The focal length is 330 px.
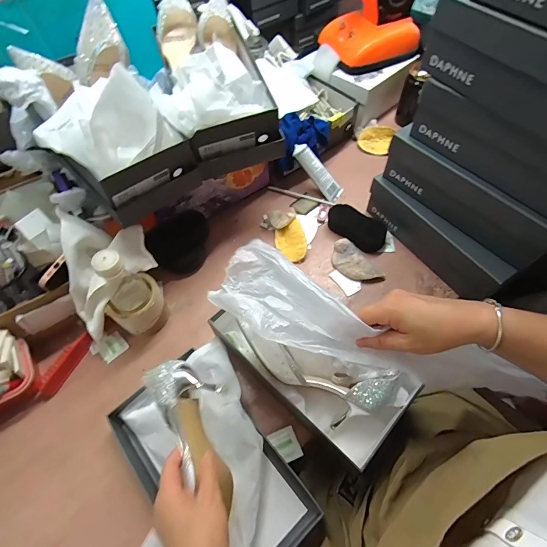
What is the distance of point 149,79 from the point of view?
2.351 ft

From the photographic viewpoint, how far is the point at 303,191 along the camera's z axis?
30.78 inches

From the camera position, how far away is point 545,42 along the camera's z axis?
368mm

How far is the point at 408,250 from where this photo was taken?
68.3cm

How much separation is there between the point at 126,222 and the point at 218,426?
0.382m

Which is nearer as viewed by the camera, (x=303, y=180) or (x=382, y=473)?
(x=382, y=473)

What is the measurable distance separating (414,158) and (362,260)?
202 millimetres

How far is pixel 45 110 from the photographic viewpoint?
20.89 inches

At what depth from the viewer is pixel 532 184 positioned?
45.4cm

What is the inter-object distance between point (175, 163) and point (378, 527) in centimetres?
56.6

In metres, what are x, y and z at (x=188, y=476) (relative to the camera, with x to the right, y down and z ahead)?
(-0.094, 0.225, 0.371)

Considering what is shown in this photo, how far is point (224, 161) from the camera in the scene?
1.978ft

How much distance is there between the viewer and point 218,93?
505mm

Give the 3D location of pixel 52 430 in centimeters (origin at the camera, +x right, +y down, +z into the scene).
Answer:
(-35.2, 25.0, 53.4)

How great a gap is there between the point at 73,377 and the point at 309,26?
116.6 centimetres

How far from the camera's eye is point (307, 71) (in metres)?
0.827

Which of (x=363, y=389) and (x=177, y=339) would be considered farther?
(x=177, y=339)

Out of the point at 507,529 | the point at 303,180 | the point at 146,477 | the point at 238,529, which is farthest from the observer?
the point at 303,180

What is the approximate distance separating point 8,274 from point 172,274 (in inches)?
10.34

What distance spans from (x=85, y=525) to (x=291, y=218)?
23.50 inches

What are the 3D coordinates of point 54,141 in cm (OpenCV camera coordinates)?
(-30.2, -18.2, 46.2)

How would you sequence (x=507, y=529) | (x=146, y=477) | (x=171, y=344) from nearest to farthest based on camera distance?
(x=507, y=529) < (x=146, y=477) < (x=171, y=344)

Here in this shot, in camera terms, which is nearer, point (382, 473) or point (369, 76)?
point (382, 473)
